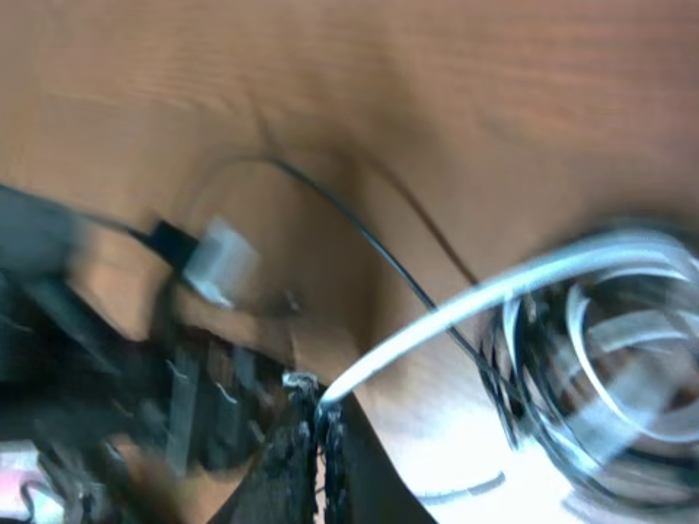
1. Between the point at (673, 60) and the point at (350, 450), which is nearer the lens?
The point at (350, 450)
2. Between the point at (109, 99) and the point at (587, 111), which is nearer the lens?
The point at (587, 111)
3. Between the point at (536, 137) and the point at (111, 408), which is nearer the lens?
The point at (111, 408)
4. If you measured straight from the point at (536, 137) to the point at (111, 408) with a ruler, what would you get?
Around 10.5 inches
5. Camera-to-point at (540, 38) range?
Around 11.0 inches
6. Could you work out the distance between the point at (540, 38) and the point at (587, 111)?
Around 2.1 inches
7. Q: distance between the point at (109, 99) and the point at (673, 60)?
Around 21.8 inches
